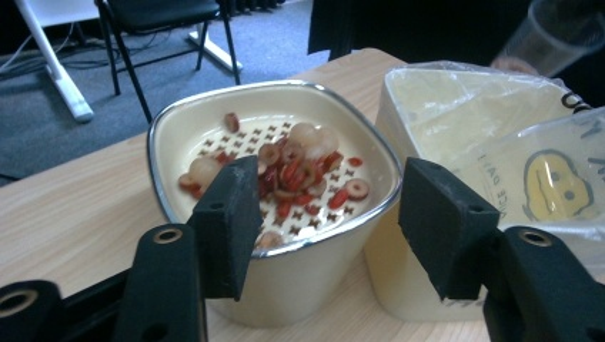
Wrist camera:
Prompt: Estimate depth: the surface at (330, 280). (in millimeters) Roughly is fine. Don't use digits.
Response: two hundred ten millimetres

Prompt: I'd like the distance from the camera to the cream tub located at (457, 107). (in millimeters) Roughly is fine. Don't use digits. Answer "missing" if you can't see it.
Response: two hundred sixty-six millimetres

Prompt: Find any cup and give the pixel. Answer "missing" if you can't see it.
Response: (564, 27)

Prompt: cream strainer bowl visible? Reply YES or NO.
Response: YES

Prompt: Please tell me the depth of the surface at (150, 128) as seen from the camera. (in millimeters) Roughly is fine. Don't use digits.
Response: one hundred ninety-three millimetres

